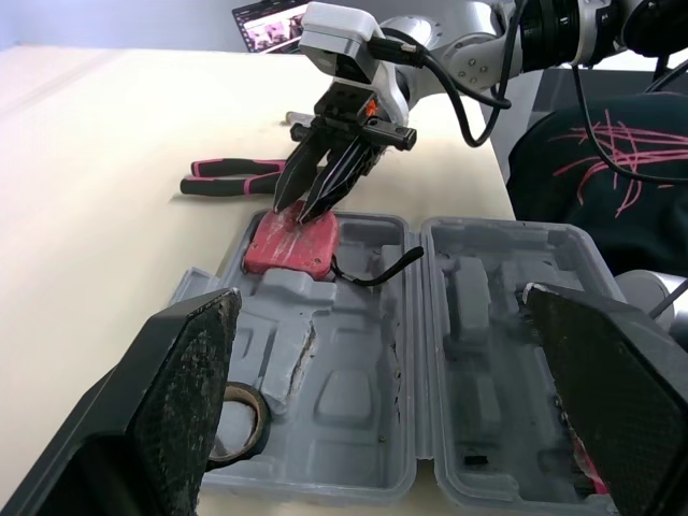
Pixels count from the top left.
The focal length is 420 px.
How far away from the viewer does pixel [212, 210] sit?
roughly 0.344 m
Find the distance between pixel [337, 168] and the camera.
roughly 0.282 m
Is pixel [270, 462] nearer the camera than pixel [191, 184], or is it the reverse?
pixel [270, 462]
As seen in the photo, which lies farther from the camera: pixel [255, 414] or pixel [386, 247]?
pixel [386, 247]
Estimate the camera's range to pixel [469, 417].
roughly 0.207 m
